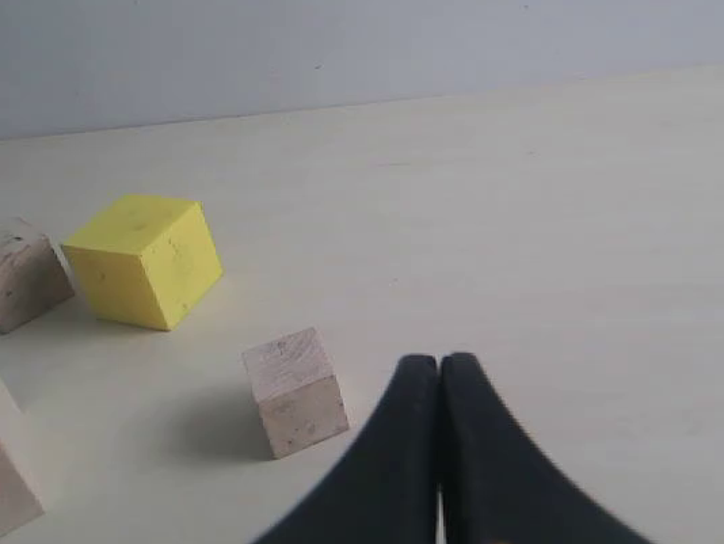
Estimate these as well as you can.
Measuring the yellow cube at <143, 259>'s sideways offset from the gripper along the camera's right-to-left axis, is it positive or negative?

positive

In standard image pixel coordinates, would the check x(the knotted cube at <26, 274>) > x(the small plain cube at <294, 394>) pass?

no

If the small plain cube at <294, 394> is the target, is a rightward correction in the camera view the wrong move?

yes

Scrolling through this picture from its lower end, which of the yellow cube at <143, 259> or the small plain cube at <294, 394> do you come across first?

the small plain cube

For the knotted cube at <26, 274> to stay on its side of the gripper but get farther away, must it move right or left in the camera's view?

left

